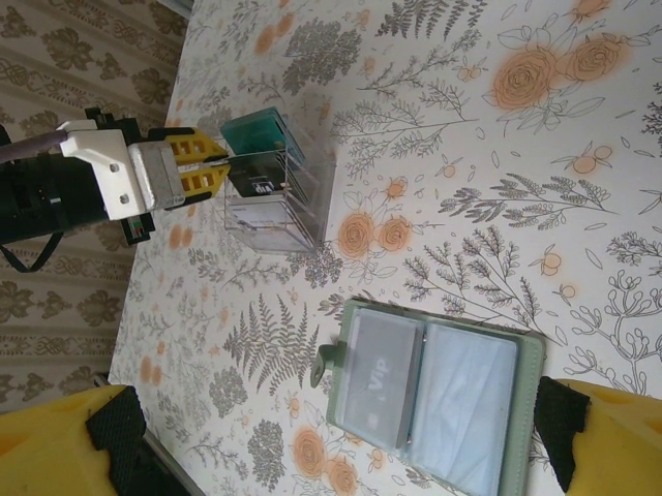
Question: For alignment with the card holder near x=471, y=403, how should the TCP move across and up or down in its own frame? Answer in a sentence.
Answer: You'd move 8.6 cm to the right and 12.4 cm down.

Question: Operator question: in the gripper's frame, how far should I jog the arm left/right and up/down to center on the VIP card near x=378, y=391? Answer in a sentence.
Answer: To center the VIP card near x=378, y=391 on the tool axis, the gripper moves 3.3 cm to the right and 15.2 cm down.

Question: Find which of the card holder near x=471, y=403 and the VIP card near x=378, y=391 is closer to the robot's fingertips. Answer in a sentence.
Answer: Go with the card holder.

